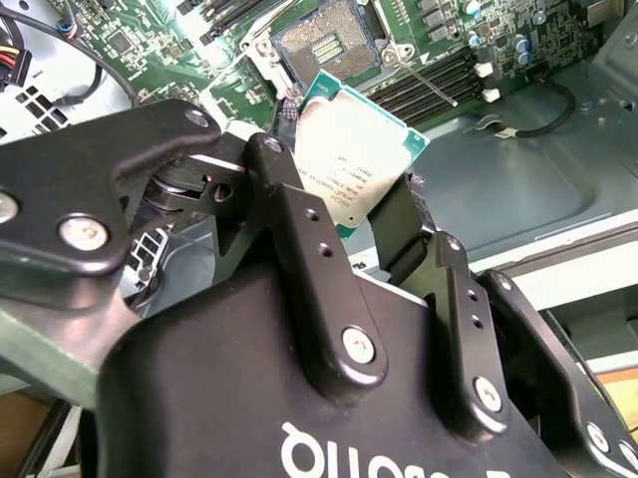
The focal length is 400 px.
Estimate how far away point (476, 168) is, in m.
0.261
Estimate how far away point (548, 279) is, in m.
0.198
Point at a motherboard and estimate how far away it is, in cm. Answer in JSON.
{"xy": [233, 57], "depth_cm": 27.2}
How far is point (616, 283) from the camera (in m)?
0.196
